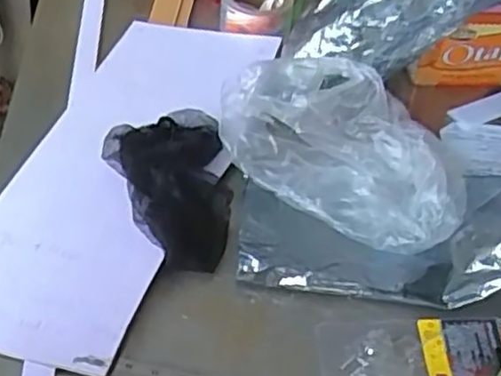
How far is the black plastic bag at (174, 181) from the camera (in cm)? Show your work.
Opposite edges: (186, 109), (186, 271)
Physical size ≈ 17.8 cm
Size in pixels = 271 - 109 = 162 px
Focal length ≈ 690 px
Depth = focal length · physical size / size in pixels = 690 · 17.8 / 162 = 75.8 cm
